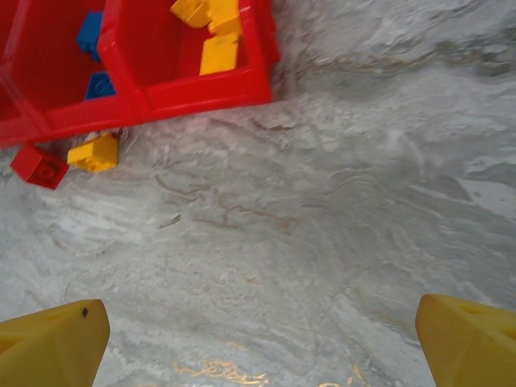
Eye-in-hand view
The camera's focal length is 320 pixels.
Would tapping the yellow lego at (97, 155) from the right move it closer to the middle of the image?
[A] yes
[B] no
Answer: B
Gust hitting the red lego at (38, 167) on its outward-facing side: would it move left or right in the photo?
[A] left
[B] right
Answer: B
